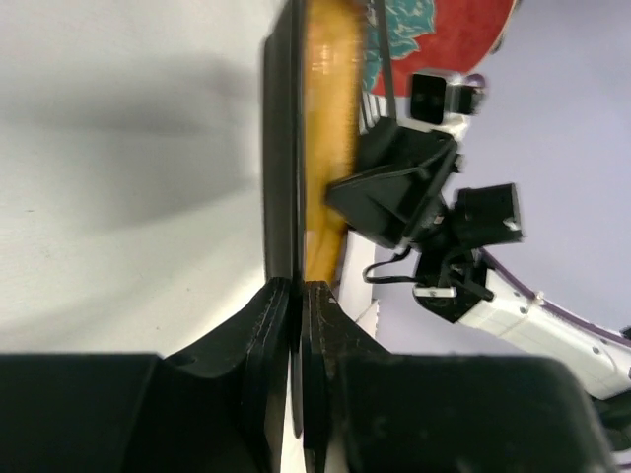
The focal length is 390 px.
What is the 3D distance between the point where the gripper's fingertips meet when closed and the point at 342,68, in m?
0.129

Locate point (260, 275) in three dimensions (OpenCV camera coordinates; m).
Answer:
(-0.054, 0.034, 0.407)

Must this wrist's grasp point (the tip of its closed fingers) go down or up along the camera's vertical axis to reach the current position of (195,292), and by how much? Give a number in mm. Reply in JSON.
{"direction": "down", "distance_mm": 24}

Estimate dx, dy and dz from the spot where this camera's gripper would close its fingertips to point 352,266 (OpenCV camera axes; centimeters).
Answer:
(7.9, 2.6, 55.3)

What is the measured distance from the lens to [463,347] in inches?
33.67

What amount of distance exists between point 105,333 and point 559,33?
0.863 meters

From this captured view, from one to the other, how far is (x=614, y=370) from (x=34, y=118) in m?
0.526

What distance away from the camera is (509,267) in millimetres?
793

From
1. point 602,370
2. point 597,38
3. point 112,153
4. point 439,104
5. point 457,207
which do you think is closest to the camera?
point 112,153

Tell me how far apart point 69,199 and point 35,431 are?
21.5 cm

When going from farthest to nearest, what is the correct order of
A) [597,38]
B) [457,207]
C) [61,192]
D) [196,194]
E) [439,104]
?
[597,38]
[457,207]
[439,104]
[196,194]
[61,192]

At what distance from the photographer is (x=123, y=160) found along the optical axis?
0.237m

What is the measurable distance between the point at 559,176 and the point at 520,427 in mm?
852

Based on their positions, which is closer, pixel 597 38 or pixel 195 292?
pixel 195 292

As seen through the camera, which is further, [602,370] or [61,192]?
[602,370]

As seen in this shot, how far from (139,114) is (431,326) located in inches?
31.28

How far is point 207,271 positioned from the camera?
0.326m

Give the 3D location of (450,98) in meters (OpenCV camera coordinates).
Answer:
(0.117, -0.122, 0.324)

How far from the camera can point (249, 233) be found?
0.378m

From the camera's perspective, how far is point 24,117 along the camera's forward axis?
18.4 centimetres

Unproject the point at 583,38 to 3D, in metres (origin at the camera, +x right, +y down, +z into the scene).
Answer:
(0.488, -0.367, 0.685)

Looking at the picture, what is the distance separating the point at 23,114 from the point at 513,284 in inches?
17.40

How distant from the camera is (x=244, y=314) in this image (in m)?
0.102

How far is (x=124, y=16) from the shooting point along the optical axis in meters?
0.225

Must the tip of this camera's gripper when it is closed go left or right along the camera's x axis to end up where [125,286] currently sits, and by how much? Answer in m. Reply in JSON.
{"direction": "left", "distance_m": 0.116}

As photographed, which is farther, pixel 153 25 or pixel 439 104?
pixel 439 104

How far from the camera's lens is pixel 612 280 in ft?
2.375
